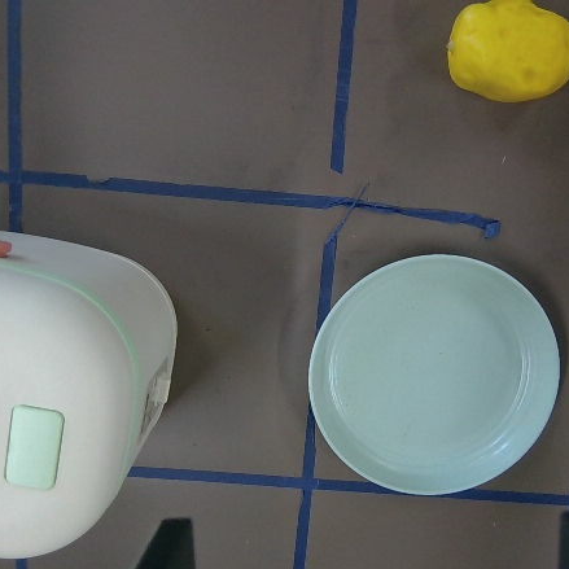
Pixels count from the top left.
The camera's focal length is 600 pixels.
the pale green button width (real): 2.5cm
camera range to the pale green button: 30.8cm
